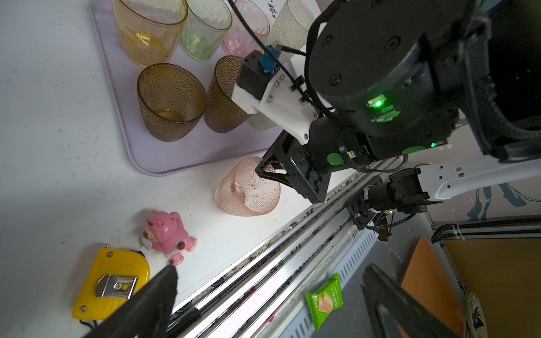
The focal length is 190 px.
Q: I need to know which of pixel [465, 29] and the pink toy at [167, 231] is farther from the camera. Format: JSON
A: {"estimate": "pink toy at [167, 231]"}
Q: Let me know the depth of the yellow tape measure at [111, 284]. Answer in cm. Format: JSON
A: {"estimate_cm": 18.7}
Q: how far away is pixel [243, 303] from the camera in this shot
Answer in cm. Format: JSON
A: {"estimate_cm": 27.1}
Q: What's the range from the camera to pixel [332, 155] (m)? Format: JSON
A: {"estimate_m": 0.183}
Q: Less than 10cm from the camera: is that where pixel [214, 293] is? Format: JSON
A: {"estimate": false}
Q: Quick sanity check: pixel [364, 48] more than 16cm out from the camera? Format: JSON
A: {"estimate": false}
